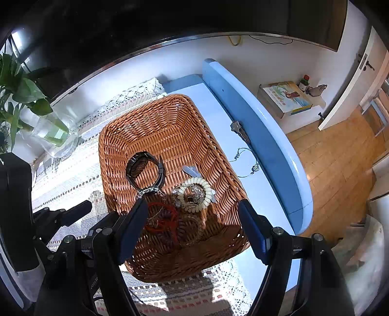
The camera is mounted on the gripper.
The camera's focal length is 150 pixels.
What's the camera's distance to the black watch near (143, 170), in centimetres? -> 26.2 centimetres.
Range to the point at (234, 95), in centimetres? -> 26.4 centimetres.
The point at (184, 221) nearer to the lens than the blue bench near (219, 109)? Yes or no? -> Yes.
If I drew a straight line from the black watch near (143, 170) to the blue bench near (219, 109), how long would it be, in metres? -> 0.213 metres.
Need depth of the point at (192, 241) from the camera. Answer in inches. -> 8.1 inches.
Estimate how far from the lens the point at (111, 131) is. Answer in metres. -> 0.264 metres.
